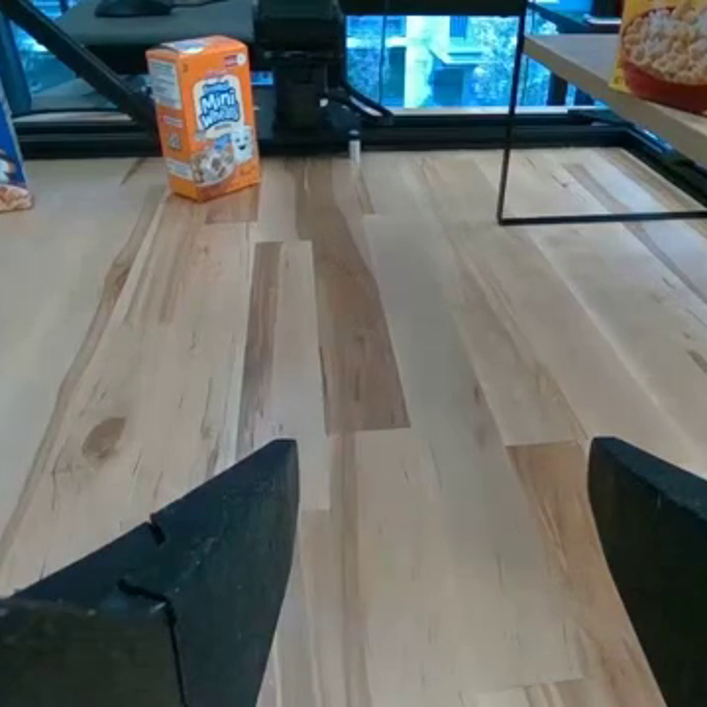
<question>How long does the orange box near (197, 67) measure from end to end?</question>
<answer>0.126 meters.</answer>
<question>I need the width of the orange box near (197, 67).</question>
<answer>0.082 meters.</answer>
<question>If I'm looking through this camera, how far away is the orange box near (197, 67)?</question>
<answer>0.515 meters.</answer>
